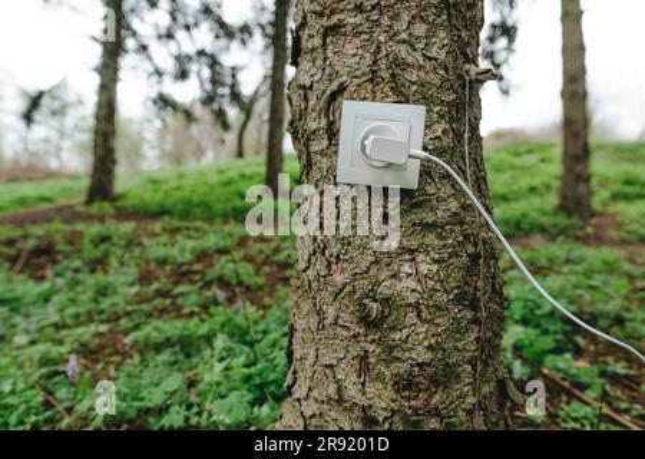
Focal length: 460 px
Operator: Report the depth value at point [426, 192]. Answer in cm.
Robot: 49.3 cm.
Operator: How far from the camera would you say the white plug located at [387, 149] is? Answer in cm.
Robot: 45.7 cm.
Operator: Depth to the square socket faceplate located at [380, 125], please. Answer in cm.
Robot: 47.4 cm.
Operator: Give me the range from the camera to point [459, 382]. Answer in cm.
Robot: 51.2 cm.
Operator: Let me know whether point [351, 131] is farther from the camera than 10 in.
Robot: Yes.
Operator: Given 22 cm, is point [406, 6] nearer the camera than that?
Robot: No.
